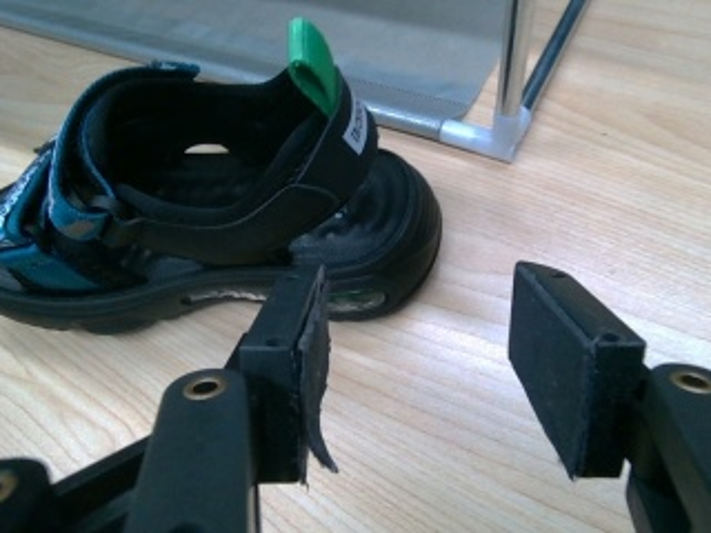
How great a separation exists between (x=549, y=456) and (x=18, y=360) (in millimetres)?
215

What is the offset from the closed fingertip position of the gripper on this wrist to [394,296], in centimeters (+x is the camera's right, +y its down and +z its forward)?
(0.0, 0.5, 6.8)

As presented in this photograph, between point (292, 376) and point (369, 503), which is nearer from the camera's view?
point (292, 376)

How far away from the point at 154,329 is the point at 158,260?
0.106 ft

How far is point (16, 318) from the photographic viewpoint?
0.197 m

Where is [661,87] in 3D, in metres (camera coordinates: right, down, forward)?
(0.150, -0.088, 0.227)

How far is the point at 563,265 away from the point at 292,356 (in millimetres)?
150

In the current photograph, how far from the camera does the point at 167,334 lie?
20.5 cm

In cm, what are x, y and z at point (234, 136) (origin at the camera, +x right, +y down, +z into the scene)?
(-4.7, -5.1, 19.3)

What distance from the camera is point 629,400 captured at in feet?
0.231

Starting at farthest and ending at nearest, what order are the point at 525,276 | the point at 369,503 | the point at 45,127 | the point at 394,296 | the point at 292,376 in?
the point at 45,127, the point at 394,296, the point at 369,503, the point at 525,276, the point at 292,376

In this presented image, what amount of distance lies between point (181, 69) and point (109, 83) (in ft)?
0.082

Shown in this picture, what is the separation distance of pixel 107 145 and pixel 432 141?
14.3 centimetres

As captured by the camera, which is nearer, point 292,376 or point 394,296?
point 292,376

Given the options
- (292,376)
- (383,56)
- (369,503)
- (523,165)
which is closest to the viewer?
(292,376)

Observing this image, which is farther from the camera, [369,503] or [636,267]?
[636,267]

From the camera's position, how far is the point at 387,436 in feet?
0.551

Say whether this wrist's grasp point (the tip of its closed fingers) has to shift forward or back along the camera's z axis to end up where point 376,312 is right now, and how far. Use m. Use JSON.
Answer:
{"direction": "forward", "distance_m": 0.074}

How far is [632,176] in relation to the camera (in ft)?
0.670

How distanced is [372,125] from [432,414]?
10.0 cm

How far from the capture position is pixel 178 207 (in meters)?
0.148

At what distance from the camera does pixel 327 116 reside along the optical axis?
0.134 m

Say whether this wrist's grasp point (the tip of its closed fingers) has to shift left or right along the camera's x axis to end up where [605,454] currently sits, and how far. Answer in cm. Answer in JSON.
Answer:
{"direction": "right", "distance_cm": 2.4}

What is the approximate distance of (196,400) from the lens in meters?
0.066

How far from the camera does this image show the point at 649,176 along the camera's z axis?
20.2cm

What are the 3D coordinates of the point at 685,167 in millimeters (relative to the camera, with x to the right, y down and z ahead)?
(144, -43, 201)

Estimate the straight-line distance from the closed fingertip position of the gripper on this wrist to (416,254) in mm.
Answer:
67
